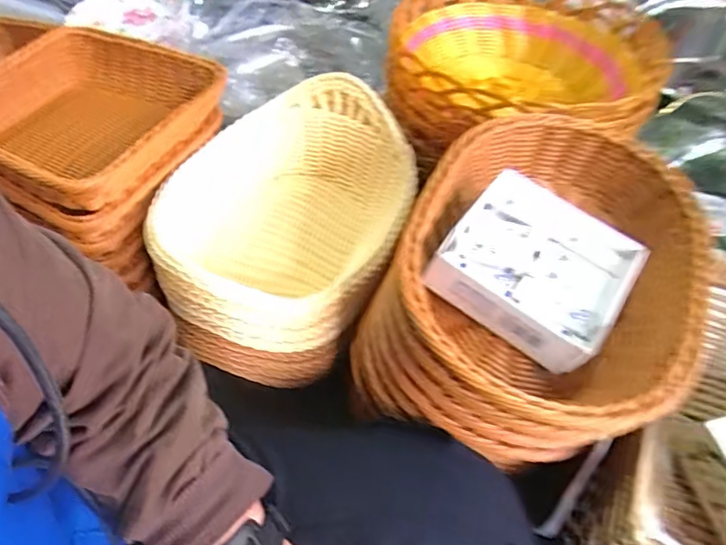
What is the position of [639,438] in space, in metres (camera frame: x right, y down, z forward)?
(0.173, 0.108, 0.381)

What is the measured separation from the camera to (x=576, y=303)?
1.335 feet

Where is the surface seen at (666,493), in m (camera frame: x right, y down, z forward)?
(0.226, 0.171, 0.457)

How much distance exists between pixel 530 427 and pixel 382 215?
28.3 cm

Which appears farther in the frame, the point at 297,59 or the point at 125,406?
the point at 297,59

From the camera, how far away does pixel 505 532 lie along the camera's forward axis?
35.5 centimetres

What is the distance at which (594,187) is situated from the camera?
20.59 inches

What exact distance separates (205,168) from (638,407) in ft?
1.448

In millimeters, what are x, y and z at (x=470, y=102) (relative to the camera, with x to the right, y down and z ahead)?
(95, -162, 526)

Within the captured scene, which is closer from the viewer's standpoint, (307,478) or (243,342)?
(307,478)

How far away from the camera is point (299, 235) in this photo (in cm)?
56.9

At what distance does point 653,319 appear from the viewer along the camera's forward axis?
1.430ft

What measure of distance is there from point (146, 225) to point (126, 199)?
43 mm

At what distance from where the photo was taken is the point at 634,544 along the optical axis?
358 mm

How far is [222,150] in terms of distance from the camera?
0.579 metres

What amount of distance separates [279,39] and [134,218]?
0.518m

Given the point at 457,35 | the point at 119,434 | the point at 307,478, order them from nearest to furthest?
the point at 119,434 < the point at 307,478 < the point at 457,35

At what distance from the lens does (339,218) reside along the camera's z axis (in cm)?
59.4

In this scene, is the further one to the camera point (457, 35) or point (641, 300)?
point (457, 35)

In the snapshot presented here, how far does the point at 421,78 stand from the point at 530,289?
10.07 inches

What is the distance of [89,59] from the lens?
59.3cm

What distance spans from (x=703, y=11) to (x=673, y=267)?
0.623m

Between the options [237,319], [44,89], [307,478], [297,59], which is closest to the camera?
[307,478]
